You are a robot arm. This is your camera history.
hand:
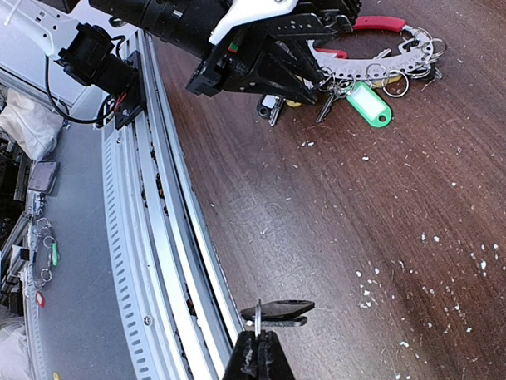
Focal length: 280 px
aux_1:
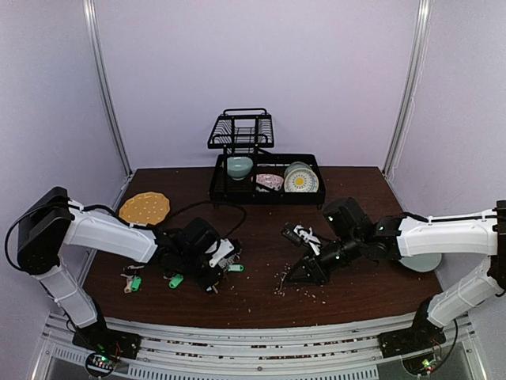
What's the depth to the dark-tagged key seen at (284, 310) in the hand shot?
10.4cm.
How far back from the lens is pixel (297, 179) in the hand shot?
23.5cm.
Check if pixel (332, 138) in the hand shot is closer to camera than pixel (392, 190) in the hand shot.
No.
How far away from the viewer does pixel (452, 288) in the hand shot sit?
14.8cm.
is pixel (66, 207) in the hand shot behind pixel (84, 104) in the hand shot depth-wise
No.
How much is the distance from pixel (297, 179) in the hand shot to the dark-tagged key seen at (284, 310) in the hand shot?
14.5cm.
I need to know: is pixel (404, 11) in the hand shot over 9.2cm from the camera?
Yes.
